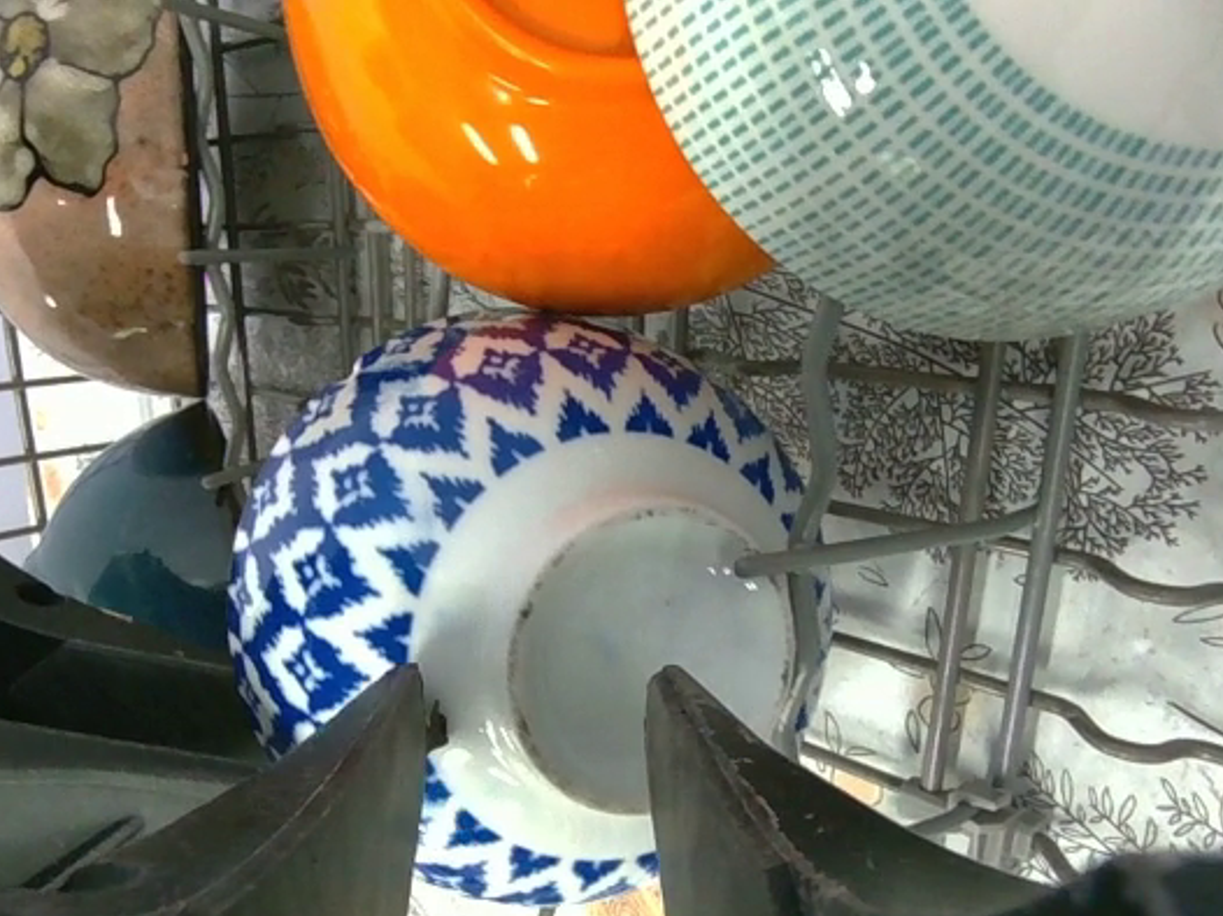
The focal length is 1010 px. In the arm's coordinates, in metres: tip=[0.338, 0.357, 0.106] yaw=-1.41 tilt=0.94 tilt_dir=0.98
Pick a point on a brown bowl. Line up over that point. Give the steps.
Brown bowl: pixel (61, 131)
Spot straight below the gripper: (534, 685)
Gap right in the image: about -0.166 m
Gap up in the image: about 0.092 m
Image right, in the arm's axes = (cos(yaw), sin(yaw)) = (cos(-1.41), sin(-1.41)) = (0.160, -0.987)
Image up, in the arm's axes = (-sin(yaw), cos(yaw)) = (0.987, 0.160)
Move = gap right * image right + gap up * image up = -0.166 * (0.160, -0.987) + 0.092 * (0.987, 0.160) = (0.064, 0.179) m
Target = tip + move = (0.338, 0.357) + (0.064, 0.179) = (0.402, 0.536) m
Distance to move = sqrt(0.064^2 + 0.179^2) = 0.190 m
Lined up to begin with (within 0.02 m)? 0.190 >= 0.02, so no
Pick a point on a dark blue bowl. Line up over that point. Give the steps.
Dark blue bowl: pixel (136, 540)
Spot straight below the gripper: (534, 685)
Gap right in the image: about -0.166 m
Gap up in the image: about -0.012 m, after correcting for the viewing angle (in raw pixels, the point is above the landing spot)
Image right, in the arm's axes = (cos(yaw), sin(yaw)) = (cos(-1.41), sin(-1.41)) = (0.160, -0.987)
Image up, in the arm's axes = (-sin(yaw), cos(yaw)) = (0.987, 0.160)
Move = gap right * image right + gap up * image up = -0.166 * (0.160, -0.987) + (-0.012) * (0.987, 0.160) = (-0.038, 0.162) m
Target = tip + move = (0.338, 0.357) + (-0.038, 0.162) = (0.300, 0.519) m
Distance to move = sqrt((-0.038)^2 + 0.162^2) = 0.166 m
Lined up to begin with (within 0.02 m)? 0.166 >= 0.02, so no
